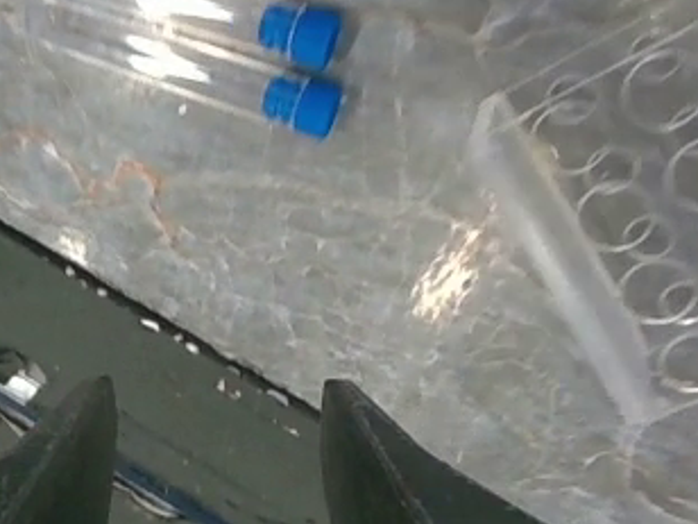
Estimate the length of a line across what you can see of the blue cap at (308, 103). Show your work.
True size ~ 1.8 cm
Endpoints: (266, 90), (337, 113)
Apparent size = sqrt((337 - 266)**2 + (113 - 90)**2) = 75 px
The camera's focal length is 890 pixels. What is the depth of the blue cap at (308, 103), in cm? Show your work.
Distance from the camera = focal length * true size / apparent size = 890 * 1.8 / 75 = 21.4 cm
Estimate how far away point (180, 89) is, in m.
0.232
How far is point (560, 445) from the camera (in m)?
0.244
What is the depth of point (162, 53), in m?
0.229
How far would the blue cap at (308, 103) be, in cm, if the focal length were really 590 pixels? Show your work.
Distance from the camera = focal length * true size / apparent size = 590 * 1.8 / 75 = 14.2 cm
